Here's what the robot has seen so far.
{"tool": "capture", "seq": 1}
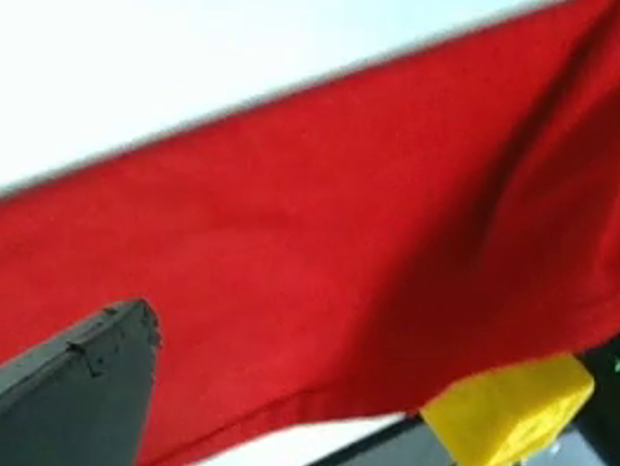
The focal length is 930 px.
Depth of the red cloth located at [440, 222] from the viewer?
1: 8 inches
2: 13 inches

2

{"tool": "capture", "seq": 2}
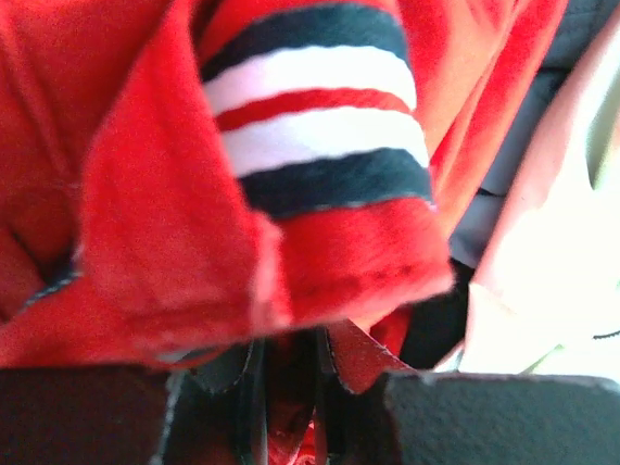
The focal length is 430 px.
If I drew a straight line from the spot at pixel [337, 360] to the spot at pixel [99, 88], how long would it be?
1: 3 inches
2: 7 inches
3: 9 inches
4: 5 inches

1

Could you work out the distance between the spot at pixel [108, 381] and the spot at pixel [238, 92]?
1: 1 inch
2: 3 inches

2

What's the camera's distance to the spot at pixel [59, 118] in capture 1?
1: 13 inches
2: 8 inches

2

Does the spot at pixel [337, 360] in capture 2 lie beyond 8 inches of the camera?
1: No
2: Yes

1

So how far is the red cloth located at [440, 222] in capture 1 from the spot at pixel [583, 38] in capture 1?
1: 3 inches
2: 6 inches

1

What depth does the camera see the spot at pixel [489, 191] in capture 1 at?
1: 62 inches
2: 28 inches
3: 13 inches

3

